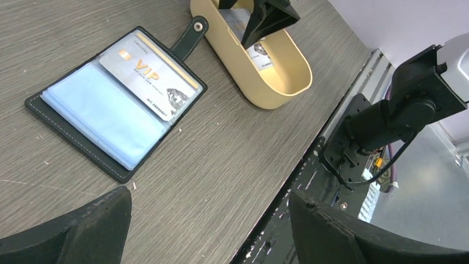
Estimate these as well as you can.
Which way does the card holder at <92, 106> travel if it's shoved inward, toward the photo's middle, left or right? Right.
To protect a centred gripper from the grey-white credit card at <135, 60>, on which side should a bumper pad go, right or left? Left.
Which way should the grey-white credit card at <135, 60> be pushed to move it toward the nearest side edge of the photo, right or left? Left.
